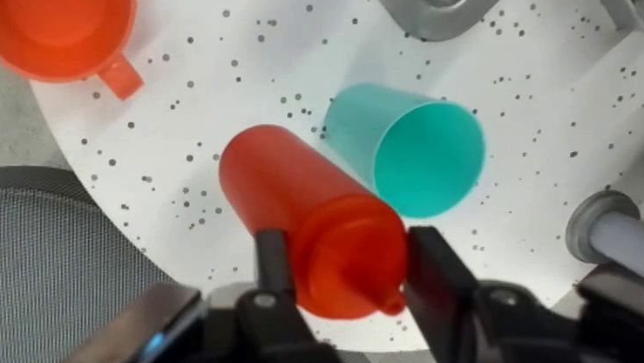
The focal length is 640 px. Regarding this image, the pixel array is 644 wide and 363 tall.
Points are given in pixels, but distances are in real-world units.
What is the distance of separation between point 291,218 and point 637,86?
0.845 feet

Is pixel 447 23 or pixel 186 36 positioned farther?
pixel 447 23

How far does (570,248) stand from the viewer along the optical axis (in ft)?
1.23

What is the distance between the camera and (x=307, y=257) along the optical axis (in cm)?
16.2

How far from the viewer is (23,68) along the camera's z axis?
0.22 metres

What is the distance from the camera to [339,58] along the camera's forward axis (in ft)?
0.98

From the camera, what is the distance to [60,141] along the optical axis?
270 millimetres

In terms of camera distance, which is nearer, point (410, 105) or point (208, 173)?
point (410, 105)

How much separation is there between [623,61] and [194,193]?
0.741 ft

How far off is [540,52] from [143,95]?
7.59 inches

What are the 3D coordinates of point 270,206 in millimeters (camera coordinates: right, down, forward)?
(-15, 7, 183)

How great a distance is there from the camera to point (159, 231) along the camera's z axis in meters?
0.30

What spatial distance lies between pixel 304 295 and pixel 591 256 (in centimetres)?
26.2

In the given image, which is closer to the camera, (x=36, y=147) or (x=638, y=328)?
(x=638, y=328)

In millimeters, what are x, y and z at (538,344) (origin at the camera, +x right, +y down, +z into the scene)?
(34, 26, 106)

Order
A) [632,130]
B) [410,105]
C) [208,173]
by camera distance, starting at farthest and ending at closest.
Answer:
[632,130]
[208,173]
[410,105]

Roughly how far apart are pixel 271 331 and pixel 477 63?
23.8 centimetres

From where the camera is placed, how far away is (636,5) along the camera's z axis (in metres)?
0.30

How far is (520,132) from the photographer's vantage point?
341 millimetres

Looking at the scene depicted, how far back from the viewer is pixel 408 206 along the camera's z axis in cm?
26.3

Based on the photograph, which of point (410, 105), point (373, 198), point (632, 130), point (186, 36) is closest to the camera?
point (373, 198)

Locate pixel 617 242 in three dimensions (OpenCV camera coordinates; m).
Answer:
(0.153, 0.032, 0.356)

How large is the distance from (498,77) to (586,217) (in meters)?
0.10
